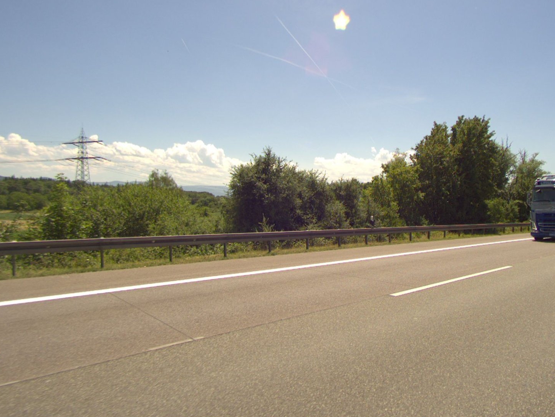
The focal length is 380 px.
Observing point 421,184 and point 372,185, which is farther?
point 421,184

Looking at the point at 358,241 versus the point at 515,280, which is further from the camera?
the point at 358,241

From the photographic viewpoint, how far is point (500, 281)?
26.4 ft

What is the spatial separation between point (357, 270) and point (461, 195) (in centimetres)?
2618

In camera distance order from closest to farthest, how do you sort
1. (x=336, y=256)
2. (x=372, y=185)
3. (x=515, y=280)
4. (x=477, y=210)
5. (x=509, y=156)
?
(x=515, y=280)
(x=336, y=256)
(x=372, y=185)
(x=477, y=210)
(x=509, y=156)

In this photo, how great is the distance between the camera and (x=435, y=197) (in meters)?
30.4

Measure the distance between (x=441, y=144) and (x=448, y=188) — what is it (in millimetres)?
4370

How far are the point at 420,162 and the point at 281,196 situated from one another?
60.8 feet

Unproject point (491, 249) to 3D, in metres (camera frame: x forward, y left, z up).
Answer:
(14.94, -8.66, -1.58)

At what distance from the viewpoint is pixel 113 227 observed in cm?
2456

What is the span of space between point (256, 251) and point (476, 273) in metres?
8.24

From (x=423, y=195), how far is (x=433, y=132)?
8.11 metres

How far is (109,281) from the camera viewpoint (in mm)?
8360

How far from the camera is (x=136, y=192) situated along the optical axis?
1048 inches

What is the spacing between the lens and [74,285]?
808cm

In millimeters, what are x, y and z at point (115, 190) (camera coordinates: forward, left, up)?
(25683, 10593, 1123)

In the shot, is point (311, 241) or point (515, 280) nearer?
point (515, 280)

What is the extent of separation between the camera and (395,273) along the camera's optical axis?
9.13 meters

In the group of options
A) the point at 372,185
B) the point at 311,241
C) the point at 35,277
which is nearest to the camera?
the point at 35,277

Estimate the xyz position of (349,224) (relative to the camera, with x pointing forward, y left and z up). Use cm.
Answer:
(2081, -396, -84)

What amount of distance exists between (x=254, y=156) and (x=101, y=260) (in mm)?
9763

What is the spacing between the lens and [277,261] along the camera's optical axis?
11.5 metres

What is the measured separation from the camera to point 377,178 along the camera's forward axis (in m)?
27.1
